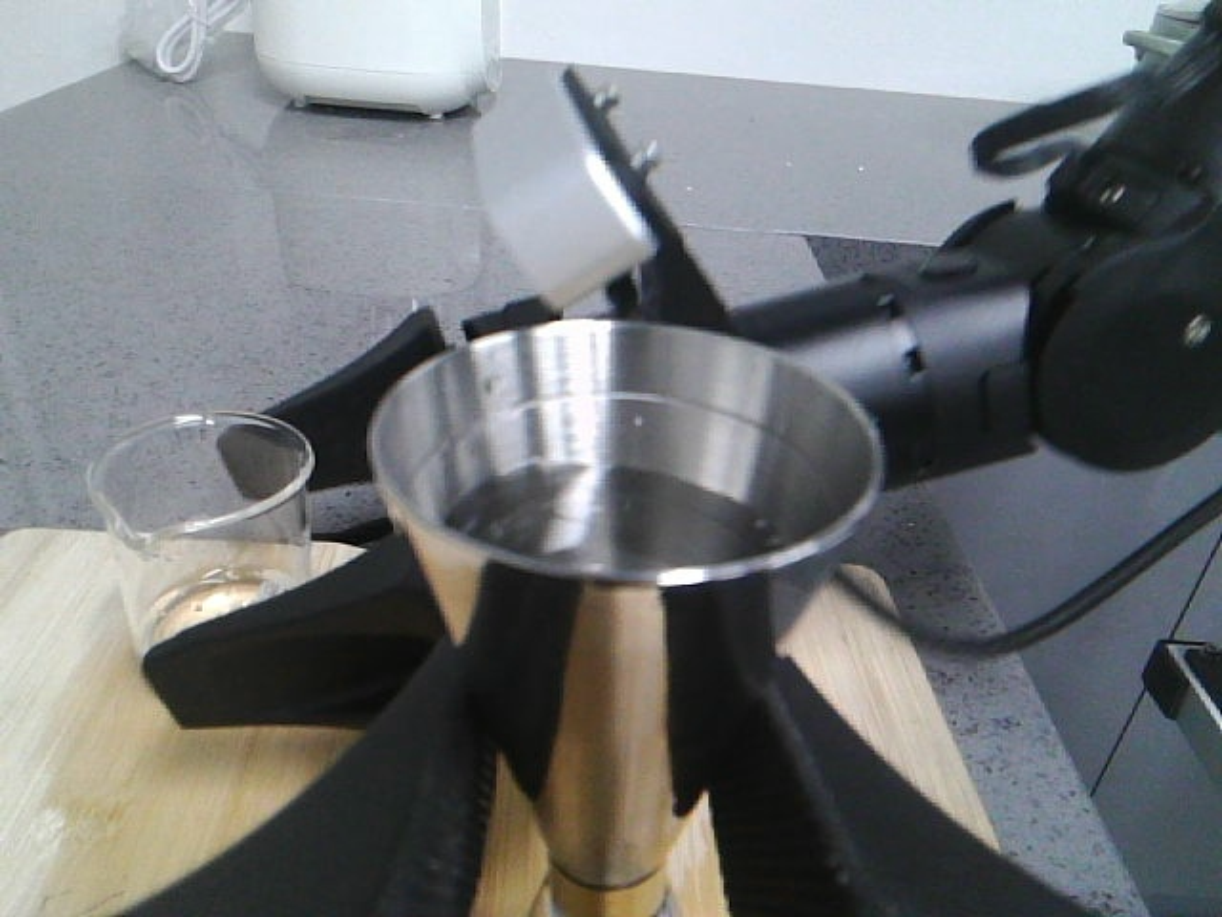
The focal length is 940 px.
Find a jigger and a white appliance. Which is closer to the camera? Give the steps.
Jigger: pixel (625, 497), depth ≈ 11.4 cm
White appliance: pixel (409, 56), depth ≈ 80.9 cm
Comparison: 11.4 < 80.9
Closer to the camera: jigger
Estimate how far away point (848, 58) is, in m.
1.180
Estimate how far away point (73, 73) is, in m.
0.863
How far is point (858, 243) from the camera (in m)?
0.674
